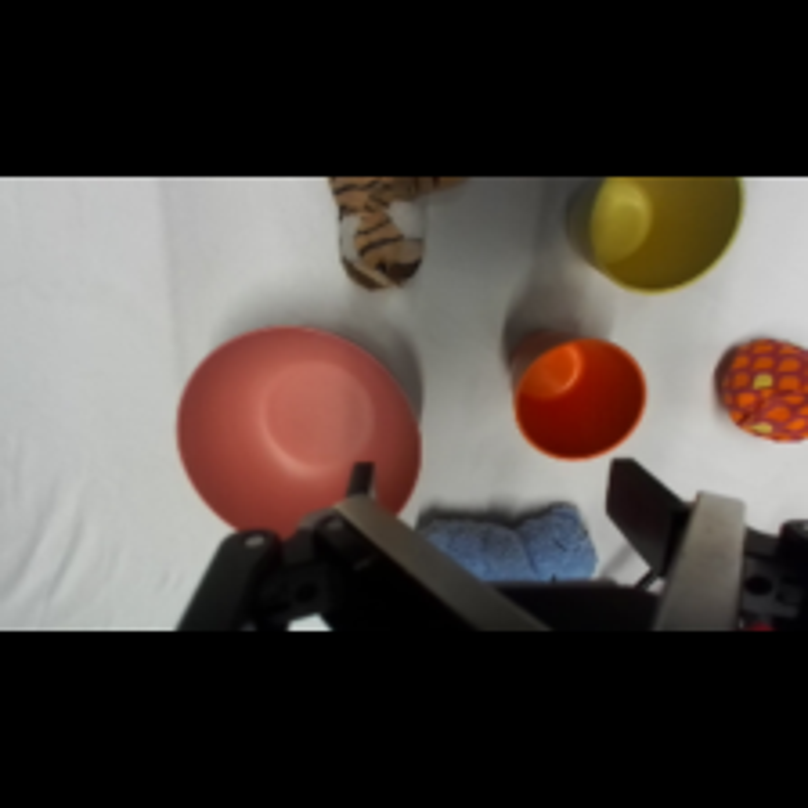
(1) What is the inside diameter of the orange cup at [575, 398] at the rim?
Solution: 7.3 centimetres
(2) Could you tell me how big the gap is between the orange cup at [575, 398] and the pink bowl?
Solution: 6.6 centimetres
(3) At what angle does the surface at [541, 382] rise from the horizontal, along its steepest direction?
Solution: 2 degrees
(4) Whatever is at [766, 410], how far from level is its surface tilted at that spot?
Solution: 38 degrees
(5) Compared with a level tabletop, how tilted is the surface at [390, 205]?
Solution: 23 degrees
